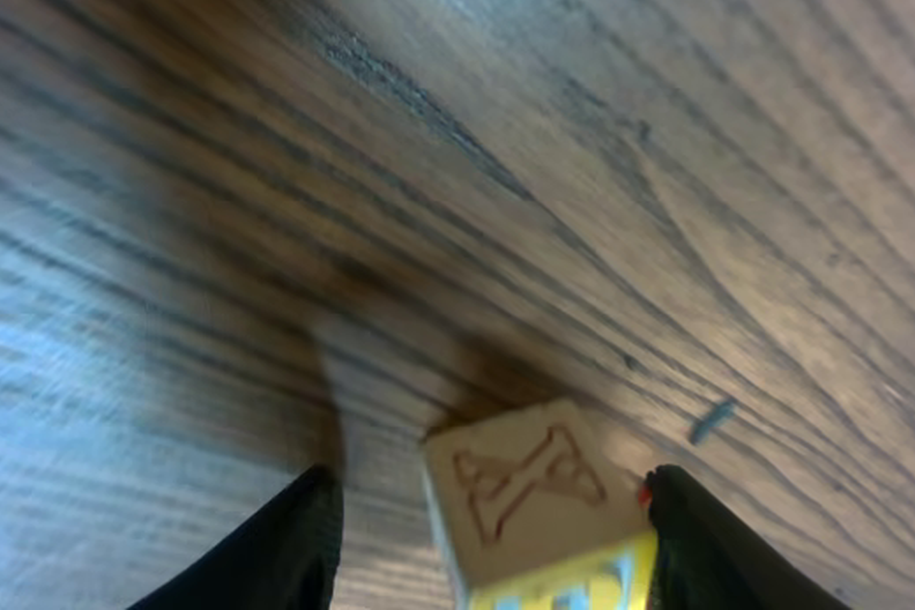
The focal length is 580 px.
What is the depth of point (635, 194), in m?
0.088
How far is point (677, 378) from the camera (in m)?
0.115
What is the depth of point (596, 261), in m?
0.093
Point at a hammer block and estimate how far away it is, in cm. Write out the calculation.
Position in the image: (543, 533)
Edge pixels: (440, 545), (635, 496)
Size in the image = √((635 - 440)² + (545 - 496)²) = 201 px
Actual size ≈ 2.9 cm
Depth = focal length × actual size / size in the image = 580 × 2.9 / 201 = 8.4 cm
